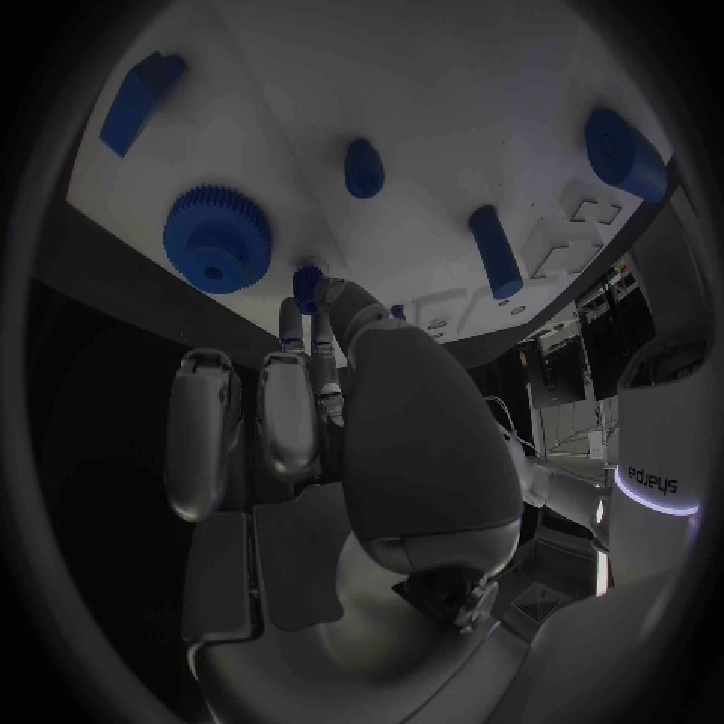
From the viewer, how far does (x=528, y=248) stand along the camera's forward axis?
12.3 centimetres

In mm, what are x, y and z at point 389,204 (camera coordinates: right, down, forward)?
(15, -59, 83)

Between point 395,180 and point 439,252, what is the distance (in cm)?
5.7

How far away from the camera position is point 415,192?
0.077 metres

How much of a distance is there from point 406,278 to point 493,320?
182 mm

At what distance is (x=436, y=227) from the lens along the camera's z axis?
0.316 ft

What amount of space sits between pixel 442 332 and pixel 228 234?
0.261 m

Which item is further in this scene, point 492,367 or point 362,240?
point 492,367

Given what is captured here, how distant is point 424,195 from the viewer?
0.259ft

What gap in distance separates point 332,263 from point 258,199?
0.202ft

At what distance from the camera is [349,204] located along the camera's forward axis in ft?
0.267

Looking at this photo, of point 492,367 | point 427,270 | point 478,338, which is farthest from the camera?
point 492,367

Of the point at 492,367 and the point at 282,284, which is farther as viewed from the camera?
the point at 492,367

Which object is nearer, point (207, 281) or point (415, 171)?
point (415, 171)

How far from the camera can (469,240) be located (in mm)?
104

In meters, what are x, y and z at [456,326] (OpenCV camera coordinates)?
(0.141, -0.040, 0.266)

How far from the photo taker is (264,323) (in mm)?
191

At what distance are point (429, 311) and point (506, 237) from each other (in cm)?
12.4

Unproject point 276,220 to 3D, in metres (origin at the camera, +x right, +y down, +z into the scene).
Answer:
(-0.043, -0.061, 0.095)

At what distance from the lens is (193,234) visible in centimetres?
7.3

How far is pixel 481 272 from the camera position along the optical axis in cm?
15.8

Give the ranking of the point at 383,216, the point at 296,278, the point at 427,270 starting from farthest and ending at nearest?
the point at 427,270, the point at 296,278, the point at 383,216

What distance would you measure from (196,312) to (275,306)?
3.14 inches
